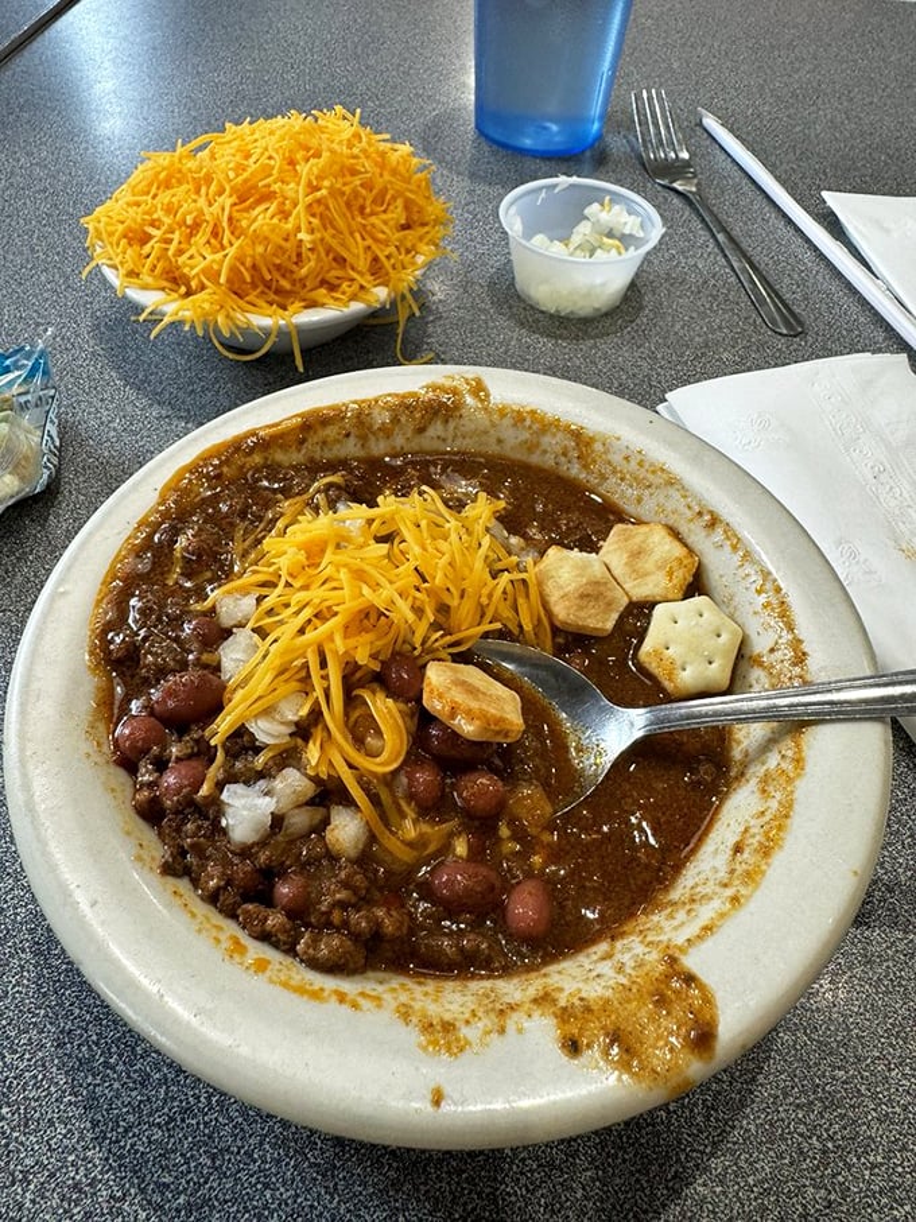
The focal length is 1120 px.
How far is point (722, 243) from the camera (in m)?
0.458
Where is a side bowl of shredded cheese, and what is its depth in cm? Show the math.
Position in the image: (271, 233)
Edges: (90, 252), (449, 212)
Apparent size = sqrt((449 - 90)^2 + (252 - 212)^2) = 361 px
Physical size: about 11.9 cm
Distance = focal length * physical size / apparent size = 1120 * 11.9 / 361 = 36.9 cm
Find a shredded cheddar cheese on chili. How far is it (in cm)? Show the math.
Position in the image: (367, 623)
Edges: (305, 765), (480, 493)
Apparent size = sqrt((480 - 305)^2 + (765 - 493)^2) = 323 px
Physical size: about 8.0 cm
Distance = focal length * physical size / apparent size = 1120 * 8.0 / 323 = 27.7 cm
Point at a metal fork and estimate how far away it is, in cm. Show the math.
Position in the image: (686, 183)
Edges: (632, 94), (788, 334)
Apparent size = sqrt((788 - 632)^2 + (334 - 94)^2) = 286 px
Physical size: about 12.5 cm
Distance = focal length * physical size / apparent size = 1120 * 12.5 / 286 = 49.0 cm
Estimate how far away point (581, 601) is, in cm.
29.6
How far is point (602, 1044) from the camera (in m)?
0.224
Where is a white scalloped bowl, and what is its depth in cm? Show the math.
Position in the image: (263, 325)
Edges: (112, 287), (379, 309)
Apparent size = sqrt((379 - 112)^2 + (309 - 287)^2) = 268 px
Physical size: about 8.8 cm
Distance = focal length * physical size / apparent size = 1120 * 8.8 / 268 = 36.8 cm
